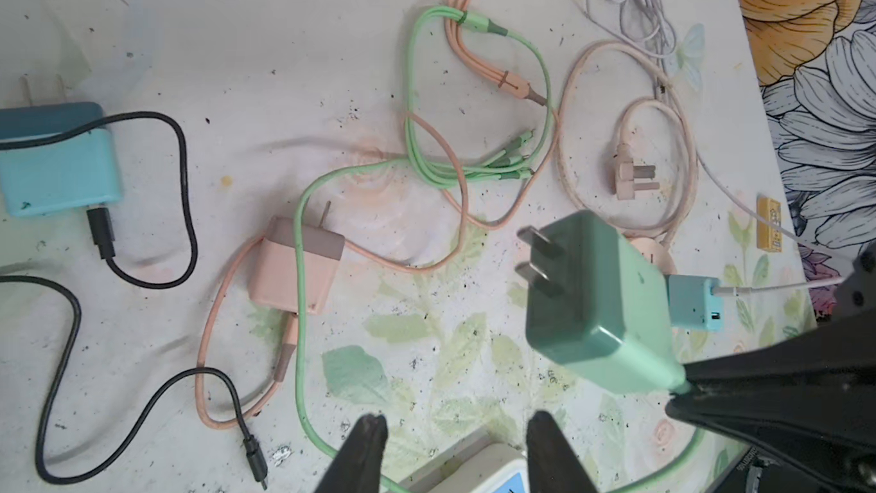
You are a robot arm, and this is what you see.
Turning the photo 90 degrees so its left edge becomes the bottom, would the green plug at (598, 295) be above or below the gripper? above
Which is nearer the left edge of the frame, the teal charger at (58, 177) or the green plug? the teal charger
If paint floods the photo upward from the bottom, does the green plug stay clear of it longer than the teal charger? no
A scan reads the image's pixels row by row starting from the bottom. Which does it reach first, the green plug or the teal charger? the green plug
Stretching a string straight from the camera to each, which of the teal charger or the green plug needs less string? the green plug
